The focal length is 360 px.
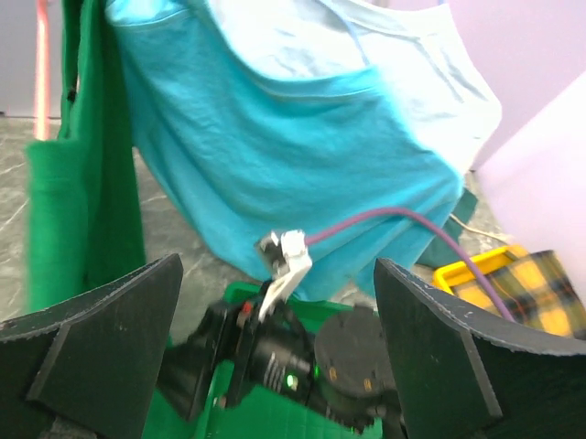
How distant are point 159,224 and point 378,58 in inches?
17.25

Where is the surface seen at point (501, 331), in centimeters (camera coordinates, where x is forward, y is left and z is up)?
(7.4, -4.4, -2.3)

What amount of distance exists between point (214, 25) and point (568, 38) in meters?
0.754

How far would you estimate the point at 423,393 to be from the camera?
0.310 ft

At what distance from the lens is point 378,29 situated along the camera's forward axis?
43.2 centimetres

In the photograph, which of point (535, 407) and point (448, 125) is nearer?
point (535, 407)

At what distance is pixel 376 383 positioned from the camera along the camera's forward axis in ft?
0.715

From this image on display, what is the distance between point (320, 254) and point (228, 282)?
0.226 m

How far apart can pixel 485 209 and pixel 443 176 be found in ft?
2.390

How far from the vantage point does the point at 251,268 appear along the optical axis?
1.784 ft

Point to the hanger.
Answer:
(41, 73)

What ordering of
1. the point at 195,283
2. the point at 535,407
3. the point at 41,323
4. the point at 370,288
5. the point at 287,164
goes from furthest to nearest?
the point at 195,283, the point at 370,288, the point at 287,164, the point at 41,323, the point at 535,407

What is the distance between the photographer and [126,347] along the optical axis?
101mm

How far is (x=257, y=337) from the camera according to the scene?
301 millimetres

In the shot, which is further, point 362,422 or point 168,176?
point 168,176

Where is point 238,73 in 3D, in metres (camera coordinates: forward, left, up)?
(0.324, 0.048, 0.134)

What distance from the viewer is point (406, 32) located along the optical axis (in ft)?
1.385

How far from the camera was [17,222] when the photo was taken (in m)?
0.554
